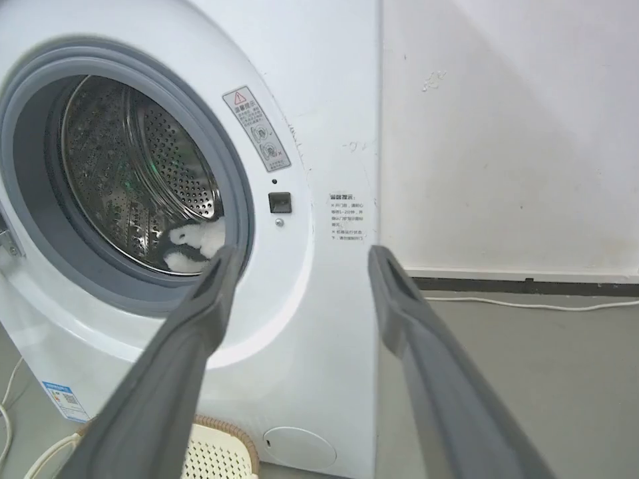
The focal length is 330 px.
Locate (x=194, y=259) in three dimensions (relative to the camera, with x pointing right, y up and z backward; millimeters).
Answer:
(-211, -34, -534)

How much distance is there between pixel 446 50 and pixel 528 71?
0.559 feet

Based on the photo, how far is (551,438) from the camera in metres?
0.574

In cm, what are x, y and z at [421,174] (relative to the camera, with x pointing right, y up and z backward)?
(24.6, 15.8, -81.1)

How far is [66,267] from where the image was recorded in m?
0.430

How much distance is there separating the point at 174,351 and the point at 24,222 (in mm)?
498

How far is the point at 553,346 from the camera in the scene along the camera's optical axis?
2.437 feet

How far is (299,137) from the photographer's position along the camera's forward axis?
27.6 centimetres

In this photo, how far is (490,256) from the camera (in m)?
0.868

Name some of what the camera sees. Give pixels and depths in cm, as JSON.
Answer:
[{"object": "grey rubber gasket", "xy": [233, 165], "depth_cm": 31.7}]

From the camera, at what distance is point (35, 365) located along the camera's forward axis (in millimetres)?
534

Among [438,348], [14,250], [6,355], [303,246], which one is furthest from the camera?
[6,355]

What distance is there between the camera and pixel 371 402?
1.355ft

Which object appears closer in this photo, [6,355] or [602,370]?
[602,370]

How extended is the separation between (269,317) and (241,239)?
10.7cm

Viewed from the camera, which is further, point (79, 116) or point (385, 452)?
point (385, 452)

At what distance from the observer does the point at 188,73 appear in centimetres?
28.4

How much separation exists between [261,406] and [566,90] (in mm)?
828
